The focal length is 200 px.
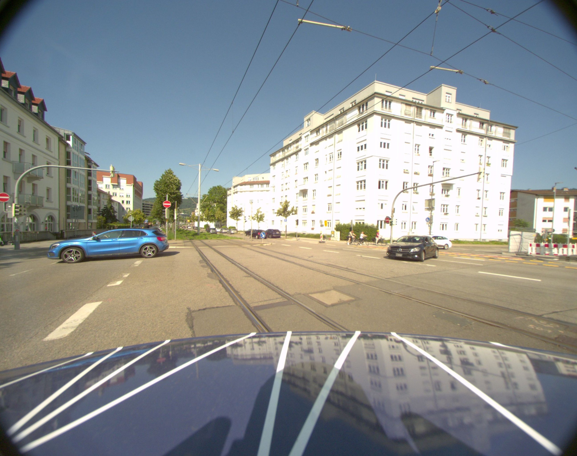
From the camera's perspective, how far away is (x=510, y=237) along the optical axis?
1631 cm

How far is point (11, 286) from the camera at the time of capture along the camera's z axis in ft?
18.9

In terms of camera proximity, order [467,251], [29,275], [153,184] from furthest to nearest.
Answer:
1. [153,184]
2. [467,251]
3. [29,275]

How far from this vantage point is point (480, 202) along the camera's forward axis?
110 feet

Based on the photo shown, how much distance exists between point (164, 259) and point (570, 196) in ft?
307

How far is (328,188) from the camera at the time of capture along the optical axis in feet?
114

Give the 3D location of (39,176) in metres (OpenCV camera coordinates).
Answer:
(-28.69, -6.15, 23.28)

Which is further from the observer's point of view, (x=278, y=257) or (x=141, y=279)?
(x=278, y=257)

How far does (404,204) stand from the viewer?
29110mm

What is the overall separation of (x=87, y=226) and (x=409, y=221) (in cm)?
5647

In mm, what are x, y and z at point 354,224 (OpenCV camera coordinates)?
(9500, -839, 29785)

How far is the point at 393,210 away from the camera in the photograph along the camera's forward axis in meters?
22.9

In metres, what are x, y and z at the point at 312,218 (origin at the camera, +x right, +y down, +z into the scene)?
(4.36, -2.19, 38.10)

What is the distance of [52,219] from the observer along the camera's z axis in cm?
2835

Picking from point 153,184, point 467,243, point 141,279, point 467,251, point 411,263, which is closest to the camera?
point 141,279

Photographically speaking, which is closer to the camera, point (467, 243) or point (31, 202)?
point (31, 202)

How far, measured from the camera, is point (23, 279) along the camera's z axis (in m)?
6.60

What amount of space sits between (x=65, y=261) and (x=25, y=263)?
2864mm

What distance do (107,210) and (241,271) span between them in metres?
90.0

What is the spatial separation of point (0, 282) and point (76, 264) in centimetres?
257

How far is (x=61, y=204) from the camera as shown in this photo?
97.9 ft

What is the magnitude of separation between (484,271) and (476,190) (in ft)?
108

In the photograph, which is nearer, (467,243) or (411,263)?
(411,263)
